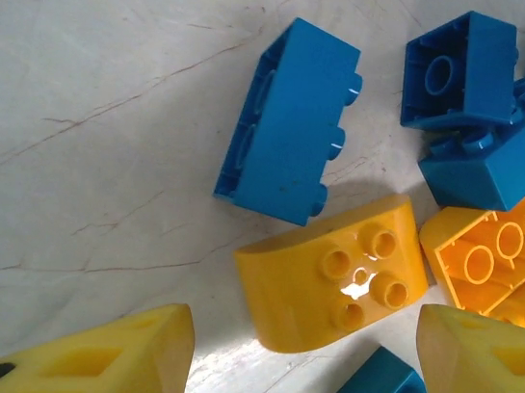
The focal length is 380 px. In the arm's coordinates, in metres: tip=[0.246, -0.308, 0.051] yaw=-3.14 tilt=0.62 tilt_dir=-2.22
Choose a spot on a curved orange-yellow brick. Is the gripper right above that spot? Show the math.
Curved orange-yellow brick: at (332, 273)
Where the gripper would land: (283, 307)
Offset right in the image ≈ 0.012 m
Offset up in the image ≈ 0.010 m
Image right, in the arm's axes = (cos(yaw), sin(yaw)) = (cos(-3.14), sin(-3.14)) = (-1.000, -0.002)
Image up, in the arm's axes = (-sin(yaw), cos(yaw)) = (0.002, -1.000)
Move = offset right × image right + offset up × image up = 0.012 × (-1.000, -0.002) + 0.010 × (0.002, -1.000) = (-0.012, -0.010) m
Goal = tip + move = (0.246, -0.308) + (-0.012, -0.010) = (0.234, -0.318) m
Distance to move = √((-0.012)² + (-0.010)²) = 0.016 m
Lined up (within 0.02 m)? 0.016 < 0.02, so yes
